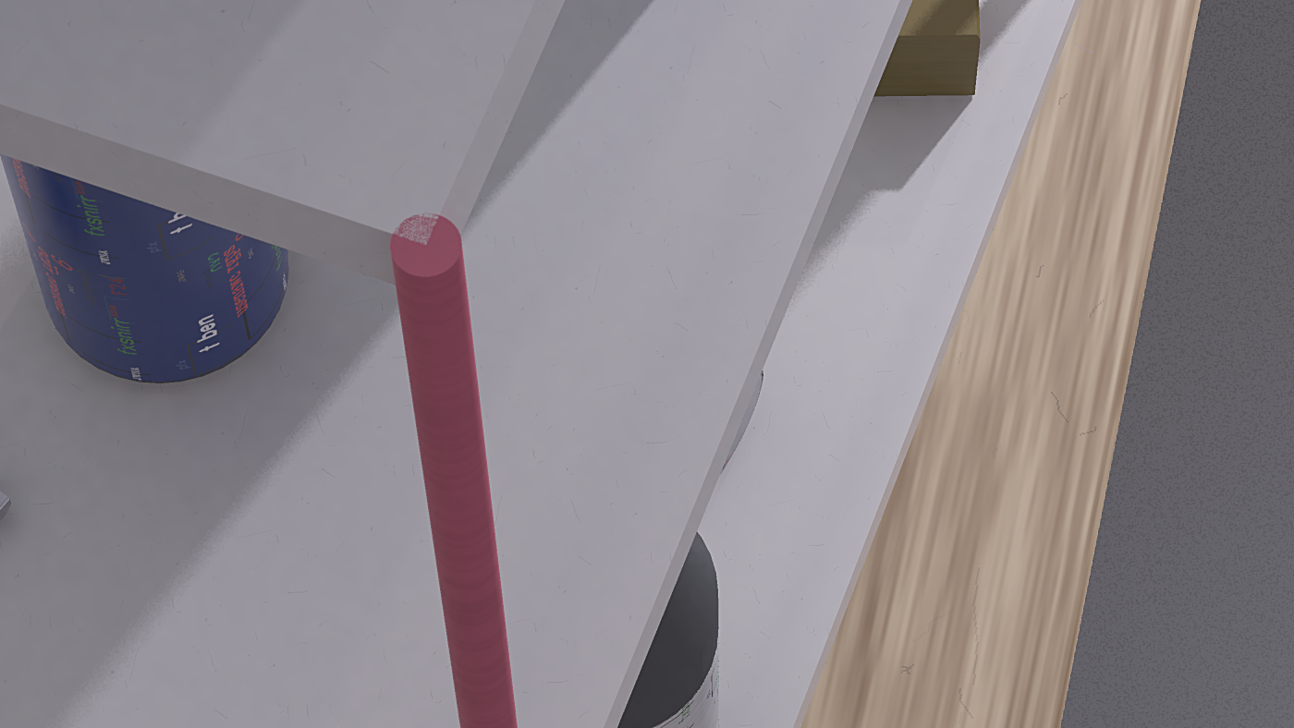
shallower of the point at <1037, 19> and the point at <468, 269>:
the point at <468, 269>
the point at <23, 566> depth from viewpoint:
0.9 m
Euclidean distance the point at <1178, 649> to the point at <872, 243>:
1.0 m
the point at <254, 114> observed depth:
0.6 m
